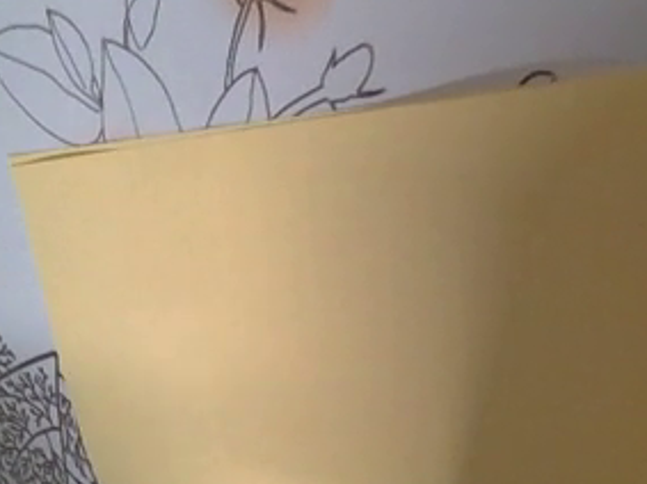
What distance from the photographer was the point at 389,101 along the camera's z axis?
85 millimetres

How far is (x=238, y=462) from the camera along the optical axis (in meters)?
0.118

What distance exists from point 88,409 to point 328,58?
0.077 metres

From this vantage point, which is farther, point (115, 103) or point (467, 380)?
point (115, 103)

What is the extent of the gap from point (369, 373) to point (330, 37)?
0.115 ft

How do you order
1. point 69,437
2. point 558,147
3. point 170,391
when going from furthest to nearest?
1. point 69,437
2. point 170,391
3. point 558,147

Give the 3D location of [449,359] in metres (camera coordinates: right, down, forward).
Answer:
(0.013, 0.012, 0.088)

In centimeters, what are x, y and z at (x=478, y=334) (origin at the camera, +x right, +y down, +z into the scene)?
(1.5, 0.9, 8.4)

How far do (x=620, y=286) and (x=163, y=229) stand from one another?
0.061 metres

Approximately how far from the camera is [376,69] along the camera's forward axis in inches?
3.34

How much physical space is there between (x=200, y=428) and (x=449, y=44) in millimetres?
66

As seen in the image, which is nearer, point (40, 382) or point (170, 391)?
point (170, 391)

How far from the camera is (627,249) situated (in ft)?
0.234

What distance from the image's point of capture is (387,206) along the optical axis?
0.289ft

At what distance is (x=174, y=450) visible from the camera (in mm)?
128

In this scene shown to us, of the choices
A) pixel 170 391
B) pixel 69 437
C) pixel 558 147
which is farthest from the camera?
pixel 69 437

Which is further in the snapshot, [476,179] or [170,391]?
[170,391]

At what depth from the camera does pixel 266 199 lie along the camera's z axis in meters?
0.100

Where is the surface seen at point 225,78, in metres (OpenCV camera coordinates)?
(-0.010, -0.017, 0.099)

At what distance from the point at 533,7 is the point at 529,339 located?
0.096 feet

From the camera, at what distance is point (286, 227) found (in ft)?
0.324

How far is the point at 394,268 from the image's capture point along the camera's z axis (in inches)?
3.53
